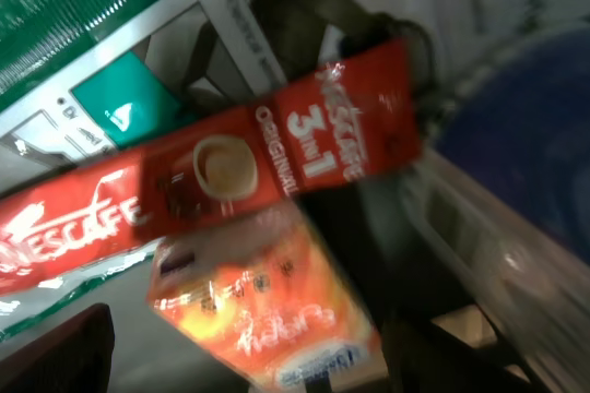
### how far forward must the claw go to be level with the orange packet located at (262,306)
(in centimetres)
0.6 centimetres

